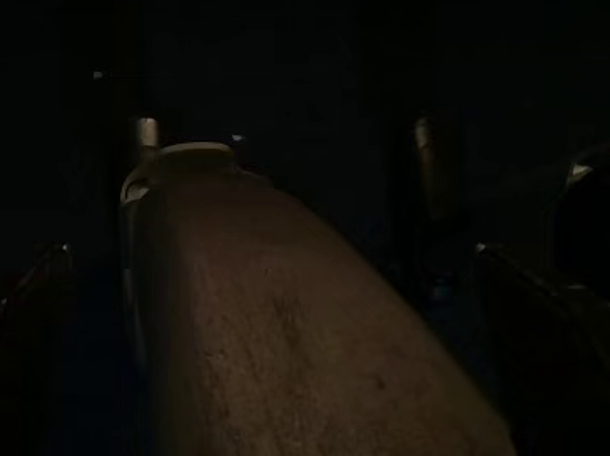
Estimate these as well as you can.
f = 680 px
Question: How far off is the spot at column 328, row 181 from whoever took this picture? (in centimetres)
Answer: Its depth is about 69.3cm.

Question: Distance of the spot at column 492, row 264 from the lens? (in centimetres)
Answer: Depth: 10.9cm.

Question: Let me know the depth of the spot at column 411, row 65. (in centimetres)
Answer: I'd say 69.5cm.

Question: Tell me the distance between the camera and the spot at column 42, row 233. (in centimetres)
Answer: Its depth is about 62.4cm.

